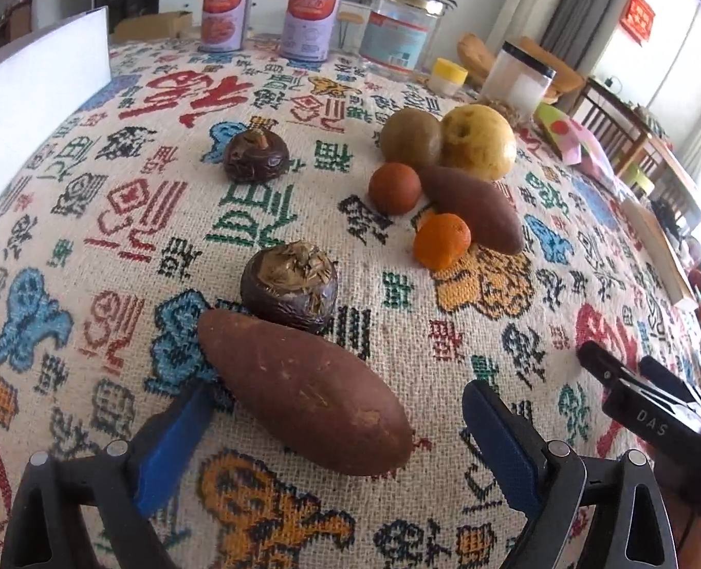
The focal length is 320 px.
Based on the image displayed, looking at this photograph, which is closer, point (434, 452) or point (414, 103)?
point (434, 452)

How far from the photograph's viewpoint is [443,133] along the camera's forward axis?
20.3 centimetres

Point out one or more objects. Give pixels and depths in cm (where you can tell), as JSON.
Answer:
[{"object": "brownish-green fruit", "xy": [410, 138], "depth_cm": 19.7}, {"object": "reddish round fruit", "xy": [394, 189], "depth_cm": 17.3}, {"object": "yellow pear", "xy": [479, 139], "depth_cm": 19.7}, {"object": "dark round water chestnut", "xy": [290, 286]}, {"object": "patterned tablecloth", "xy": [290, 200], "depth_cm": 17.8}]

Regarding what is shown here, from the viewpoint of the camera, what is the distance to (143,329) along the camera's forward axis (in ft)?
0.379

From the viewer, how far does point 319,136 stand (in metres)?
0.223

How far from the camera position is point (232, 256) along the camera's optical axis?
14.7 centimetres

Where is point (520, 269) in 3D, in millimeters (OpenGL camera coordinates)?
(117, 11, -196)

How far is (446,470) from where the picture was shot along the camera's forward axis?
0.116m

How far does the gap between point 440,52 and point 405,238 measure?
274.2 cm

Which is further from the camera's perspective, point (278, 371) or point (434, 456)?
point (434, 456)

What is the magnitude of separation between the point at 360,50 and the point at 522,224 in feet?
1.012

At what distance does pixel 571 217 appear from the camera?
0.274 metres

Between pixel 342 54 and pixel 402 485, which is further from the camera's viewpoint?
pixel 342 54

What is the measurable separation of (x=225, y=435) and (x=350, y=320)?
0.074 m

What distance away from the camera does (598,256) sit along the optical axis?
25.5 centimetres

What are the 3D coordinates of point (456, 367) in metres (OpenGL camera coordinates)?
(0.051, -0.040, -0.144)

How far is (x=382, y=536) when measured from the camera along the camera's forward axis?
9.5 cm

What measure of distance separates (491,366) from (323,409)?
0.103 metres
